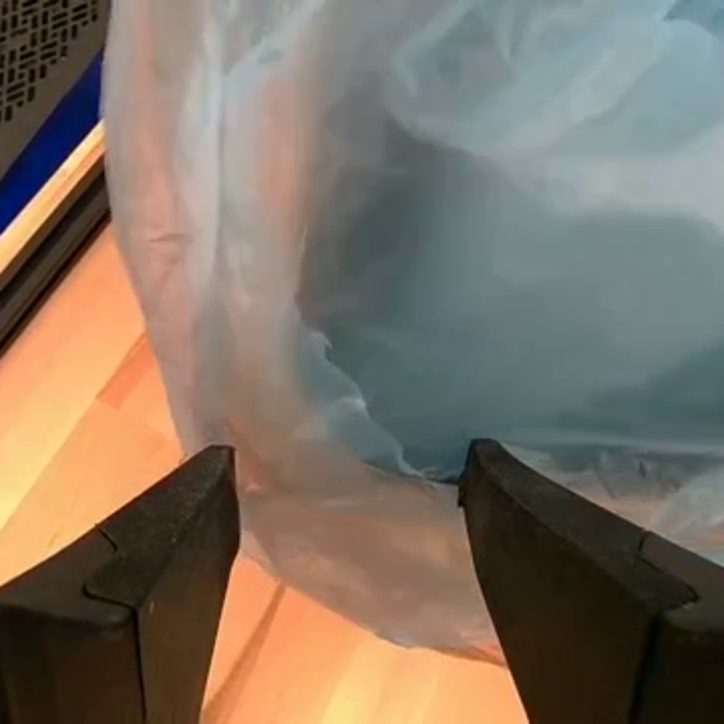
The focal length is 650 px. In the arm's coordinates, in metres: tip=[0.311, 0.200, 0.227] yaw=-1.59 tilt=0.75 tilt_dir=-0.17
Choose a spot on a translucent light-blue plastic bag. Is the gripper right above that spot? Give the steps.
Translucent light-blue plastic bag: at (523, 222)
Going straight down, the gripper lands at: (359, 482)
Gap right in the picture ≈ 0.023 m
Gap up in the picture ≈ 0.038 m
Picture right, in the arm's axes = (cos(yaw), sin(yaw)) = (cos(-1.59), sin(-1.59)) = (-0.019, -1.000)
Picture up, in the arm's axes = (-sin(yaw), cos(yaw)) = (1.000, -0.019)
Move = gap right · picture right + gap up · picture up = 0.023 · (-0.019, -1.000) + 0.038 · (1.000, -0.019) = (0.038, -0.024) m
New position = tip + move = (0.311, 0.200) + (0.038, -0.024) = (0.349, 0.176) m
Distance to move = √(0.038² + (-0.024)²) = 0.045 m
Lined up (within 0.02 m)? 0.045 ≥ 0.02, so no
